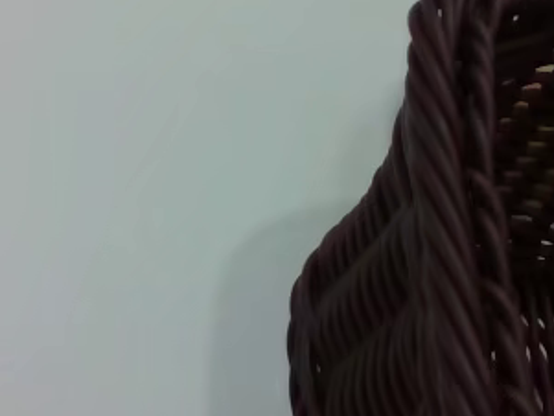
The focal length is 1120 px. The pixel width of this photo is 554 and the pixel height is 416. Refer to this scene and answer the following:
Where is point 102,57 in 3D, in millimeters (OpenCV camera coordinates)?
(-66, -57, 420)

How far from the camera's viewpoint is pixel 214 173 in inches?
15.91

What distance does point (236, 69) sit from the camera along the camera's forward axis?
427 millimetres

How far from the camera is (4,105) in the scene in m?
0.41

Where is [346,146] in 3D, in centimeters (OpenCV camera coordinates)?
(2.6, -2.3, 41.8)

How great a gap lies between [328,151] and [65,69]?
0.10 m

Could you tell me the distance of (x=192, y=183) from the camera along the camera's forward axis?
401 mm

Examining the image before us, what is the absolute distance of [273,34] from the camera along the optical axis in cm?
43.7

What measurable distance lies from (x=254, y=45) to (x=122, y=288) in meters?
0.11

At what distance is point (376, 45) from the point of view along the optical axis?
442 millimetres

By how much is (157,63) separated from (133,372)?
4.83 inches

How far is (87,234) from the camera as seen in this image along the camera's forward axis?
0.39m

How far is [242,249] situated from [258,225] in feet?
0.04

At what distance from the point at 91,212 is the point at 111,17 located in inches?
3.35

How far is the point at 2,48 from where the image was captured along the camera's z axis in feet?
1.36

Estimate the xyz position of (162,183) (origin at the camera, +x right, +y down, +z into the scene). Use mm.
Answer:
(-41, -9, 399)

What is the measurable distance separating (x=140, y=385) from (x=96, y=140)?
9.4cm

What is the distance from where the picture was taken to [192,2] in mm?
438
